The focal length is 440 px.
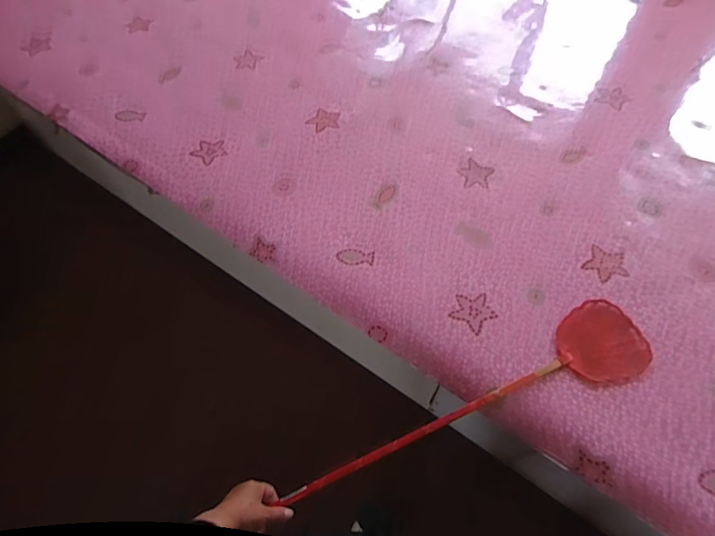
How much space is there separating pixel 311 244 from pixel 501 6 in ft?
3.029

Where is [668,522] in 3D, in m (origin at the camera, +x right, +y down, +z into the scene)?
(0.445, 0.365, 0.628)

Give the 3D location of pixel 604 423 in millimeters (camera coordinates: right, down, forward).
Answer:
(387, 244, 686)

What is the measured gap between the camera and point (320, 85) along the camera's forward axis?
107.8cm

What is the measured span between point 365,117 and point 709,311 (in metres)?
0.777

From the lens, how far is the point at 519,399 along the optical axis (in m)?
0.709

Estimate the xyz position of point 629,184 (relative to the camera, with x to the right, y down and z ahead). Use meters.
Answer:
(0.564, -0.172, 0.909)

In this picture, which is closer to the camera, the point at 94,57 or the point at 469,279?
the point at 469,279

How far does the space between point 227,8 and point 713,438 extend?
149.2 centimetres

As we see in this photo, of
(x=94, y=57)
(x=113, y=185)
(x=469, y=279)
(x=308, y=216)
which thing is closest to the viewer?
(x=469, y=279)

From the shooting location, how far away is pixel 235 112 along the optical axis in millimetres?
1036

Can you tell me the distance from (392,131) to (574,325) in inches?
22.16

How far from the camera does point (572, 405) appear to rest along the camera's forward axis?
70.0 centimetres

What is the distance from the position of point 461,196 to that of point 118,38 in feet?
3.339

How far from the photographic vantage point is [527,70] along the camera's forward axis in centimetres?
110.7

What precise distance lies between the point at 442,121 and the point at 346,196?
1.004 ft

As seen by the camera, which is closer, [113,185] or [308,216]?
[308,216]

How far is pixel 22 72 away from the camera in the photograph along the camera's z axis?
1149mm

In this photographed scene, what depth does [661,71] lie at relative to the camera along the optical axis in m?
1.078

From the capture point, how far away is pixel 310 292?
821 mm

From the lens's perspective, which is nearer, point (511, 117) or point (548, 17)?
point (511, 117)

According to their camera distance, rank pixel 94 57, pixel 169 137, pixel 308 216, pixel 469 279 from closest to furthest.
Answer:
pixel 469 279 → pixel 308 216 → pixel 169 137 → pixel 94 57

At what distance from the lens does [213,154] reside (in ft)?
3.223
